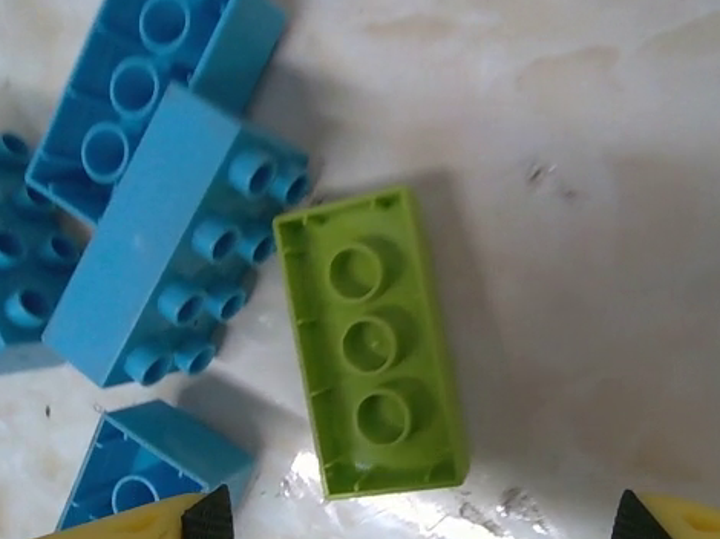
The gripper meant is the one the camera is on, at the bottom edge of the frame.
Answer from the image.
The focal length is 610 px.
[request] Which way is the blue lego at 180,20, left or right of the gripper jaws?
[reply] Left.
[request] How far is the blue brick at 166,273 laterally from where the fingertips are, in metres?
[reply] Left: 0.052 metres.
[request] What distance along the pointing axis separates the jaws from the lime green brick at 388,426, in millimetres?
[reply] 39 millimetres.
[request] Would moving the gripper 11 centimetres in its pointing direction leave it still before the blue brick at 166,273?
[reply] No.
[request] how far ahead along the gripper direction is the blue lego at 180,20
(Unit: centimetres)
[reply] 7.9 centimetres.
